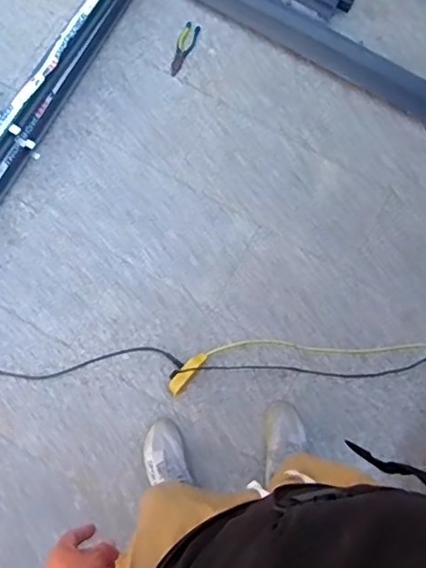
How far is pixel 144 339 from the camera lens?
152.5 cm

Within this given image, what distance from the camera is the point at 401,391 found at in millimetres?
1600

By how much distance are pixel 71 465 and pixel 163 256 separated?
63.0 cm

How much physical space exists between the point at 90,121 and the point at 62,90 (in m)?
0.121

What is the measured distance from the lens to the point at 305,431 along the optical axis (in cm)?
153.4

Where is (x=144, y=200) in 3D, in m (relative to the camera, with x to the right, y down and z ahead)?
(-0.206, -0.248, 1.589)

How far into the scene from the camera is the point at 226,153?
1668 mm

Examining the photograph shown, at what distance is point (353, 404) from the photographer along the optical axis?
1.570 metres

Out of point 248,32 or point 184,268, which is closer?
point 184,268

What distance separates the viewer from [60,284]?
1.519 metres

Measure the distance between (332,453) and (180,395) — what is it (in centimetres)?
44.1

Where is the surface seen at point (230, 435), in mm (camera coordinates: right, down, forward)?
(43, 417, 1513)

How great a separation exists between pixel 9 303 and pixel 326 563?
51.38 inches

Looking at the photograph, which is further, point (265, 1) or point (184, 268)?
point (265, 1)

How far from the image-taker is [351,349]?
1.598 meters

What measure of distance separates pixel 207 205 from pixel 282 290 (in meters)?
0.335

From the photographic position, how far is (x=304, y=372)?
1.566 meters

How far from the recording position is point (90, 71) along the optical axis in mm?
1637

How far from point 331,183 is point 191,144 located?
1.450 feet

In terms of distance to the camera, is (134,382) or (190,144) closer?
(134,382)

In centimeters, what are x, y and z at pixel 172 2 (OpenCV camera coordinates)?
(-13.5, -93.0, 174.7)
